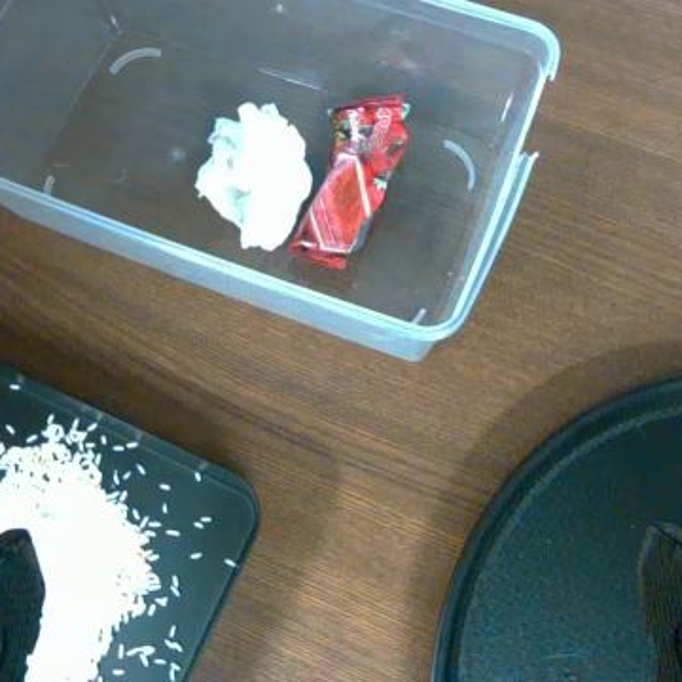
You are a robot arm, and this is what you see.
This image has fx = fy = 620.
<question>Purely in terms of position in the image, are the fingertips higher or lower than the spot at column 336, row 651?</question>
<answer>Higher.</answer>
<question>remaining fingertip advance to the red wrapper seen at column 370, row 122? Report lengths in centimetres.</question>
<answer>Around 34.5 centimetres.</answer>
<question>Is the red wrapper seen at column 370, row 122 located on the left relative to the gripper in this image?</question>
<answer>No.</answer>
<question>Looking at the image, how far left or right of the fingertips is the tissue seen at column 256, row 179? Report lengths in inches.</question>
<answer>Left 2.1 inches.</answer>
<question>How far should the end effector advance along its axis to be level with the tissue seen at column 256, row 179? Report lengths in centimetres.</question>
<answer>Around 30.8 centimetres.</answer>
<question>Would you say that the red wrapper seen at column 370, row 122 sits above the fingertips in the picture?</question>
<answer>Yes.</answer>
